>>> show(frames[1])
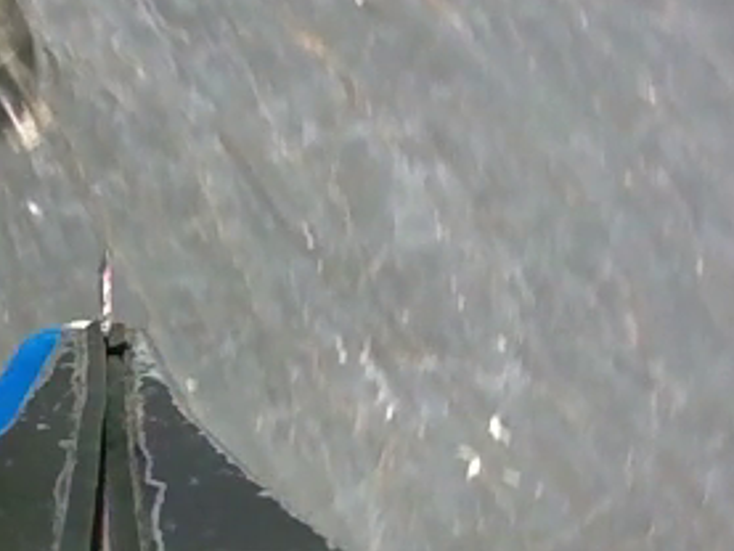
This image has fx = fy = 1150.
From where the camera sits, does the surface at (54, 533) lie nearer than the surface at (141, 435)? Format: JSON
{"estimate": true}

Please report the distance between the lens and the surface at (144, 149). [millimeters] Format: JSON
{"estimate_mm": 536}

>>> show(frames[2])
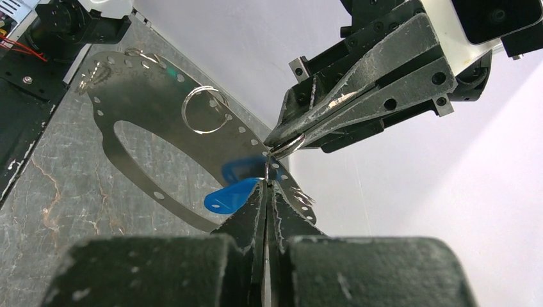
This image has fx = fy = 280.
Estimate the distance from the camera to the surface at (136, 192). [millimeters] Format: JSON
{"estimate_mm": 494}

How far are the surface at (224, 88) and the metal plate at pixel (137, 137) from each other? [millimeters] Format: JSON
{"estimate_mm": 377}

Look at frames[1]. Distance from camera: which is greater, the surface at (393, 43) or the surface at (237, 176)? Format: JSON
{"estimate": "surface at (393, 43)"}

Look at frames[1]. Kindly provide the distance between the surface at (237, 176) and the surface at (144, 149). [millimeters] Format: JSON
{"estimate_mm": 47}

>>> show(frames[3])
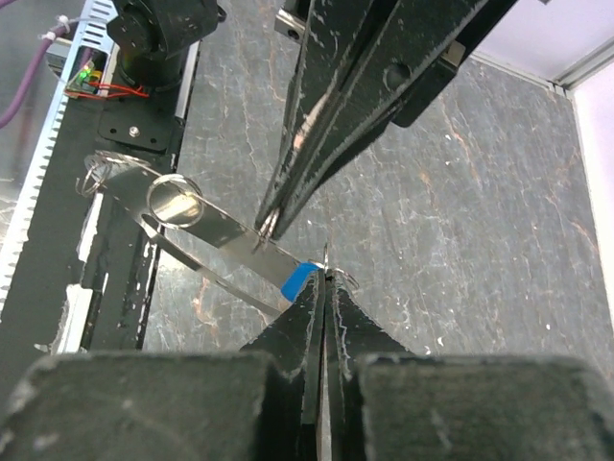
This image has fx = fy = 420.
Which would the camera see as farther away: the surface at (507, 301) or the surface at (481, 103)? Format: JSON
{"estimate": "surface at (481, 103)"}

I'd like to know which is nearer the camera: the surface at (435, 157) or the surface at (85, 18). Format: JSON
{"estimate": "surface at (85, 18)"}

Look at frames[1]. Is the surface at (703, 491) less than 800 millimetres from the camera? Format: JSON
{"estimate": true}

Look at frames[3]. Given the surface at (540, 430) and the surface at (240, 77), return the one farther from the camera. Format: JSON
{"estimate": "surface at (240, 77)"}

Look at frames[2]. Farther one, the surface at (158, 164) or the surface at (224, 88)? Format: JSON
{"estimate": "surface at (224, 88)"}

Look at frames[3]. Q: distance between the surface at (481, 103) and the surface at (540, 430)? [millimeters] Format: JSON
{"estimate_mm": 758}

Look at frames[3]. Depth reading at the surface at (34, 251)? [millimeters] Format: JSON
{"estimate_mm": 393}

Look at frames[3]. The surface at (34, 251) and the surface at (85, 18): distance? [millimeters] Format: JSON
{"estimate_mm": 274}

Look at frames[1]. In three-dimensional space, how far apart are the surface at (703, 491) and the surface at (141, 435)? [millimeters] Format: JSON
{"estimate_mm": 497}

